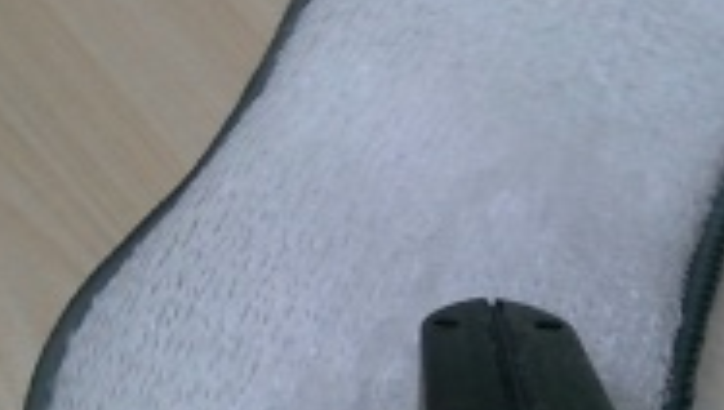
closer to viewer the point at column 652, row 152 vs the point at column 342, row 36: point at column 652, row 152
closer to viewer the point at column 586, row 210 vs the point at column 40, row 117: point at column 586, row 210
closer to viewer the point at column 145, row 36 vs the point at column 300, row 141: point at column 300, row 141
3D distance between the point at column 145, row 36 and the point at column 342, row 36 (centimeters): 5
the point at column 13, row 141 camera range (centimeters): 18
